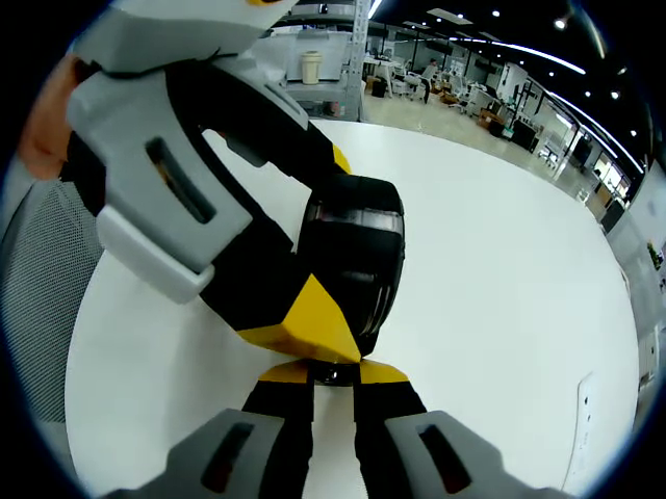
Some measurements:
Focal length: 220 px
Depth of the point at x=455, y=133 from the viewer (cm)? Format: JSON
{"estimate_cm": 251.2}

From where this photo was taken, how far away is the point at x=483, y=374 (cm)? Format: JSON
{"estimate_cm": 11.8}

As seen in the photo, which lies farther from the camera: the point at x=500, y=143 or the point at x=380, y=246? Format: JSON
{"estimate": "point at x=500, y=143"}

